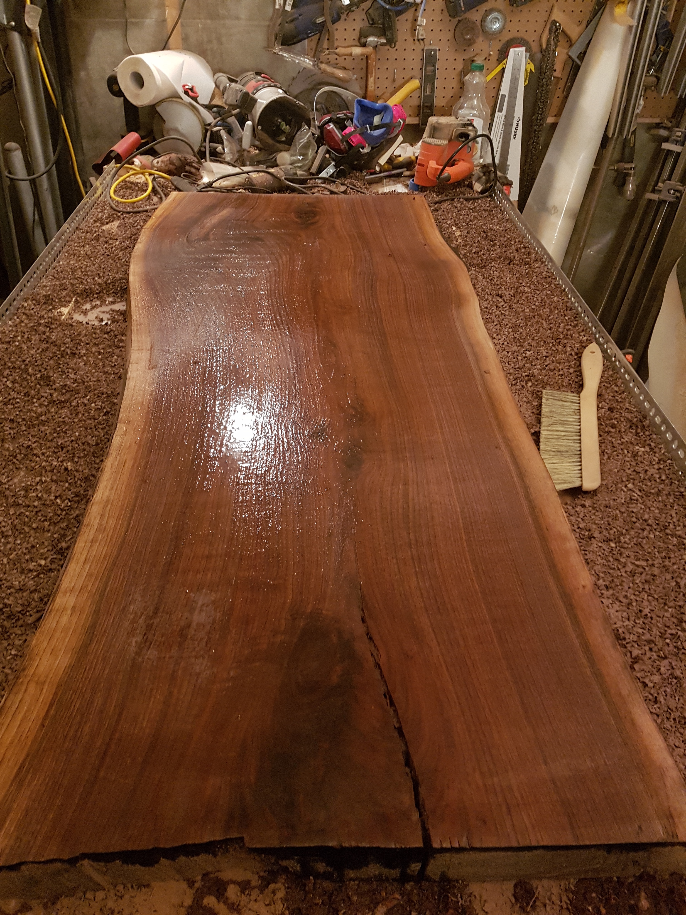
how far is it the metal ruler seen at <509, 110> to the white bottle with green cap seen at <475, 104> Answer: 0.14 metres
how far is it the paper towel roll seen at <164, 76> to the metal pipe seen at <33, 128> Answer: 0.46 metres
how far is it the scrub brush seen at <573, 429> to the spot at <679, 197> Answer: 1.63 metres
how far is it the spot at <398, 402> to the spot at <447, 472> Answer: 0.15 metres
Say which is nearer to the lens: the paper towel roll or the scrub brush. Answer: the scrub brush
From this vantage point, how far off is the metal pipe seen at <33, 128>? Answer: 2.17 metres
Need depth of the metal ruler seen at <509, 110> from the camera. Answer: 2.40 metres
Of the spot at <679, 197> and the spot at <398, 402>, which sits deeper in the scene? Answer: the spot at <679, 197>
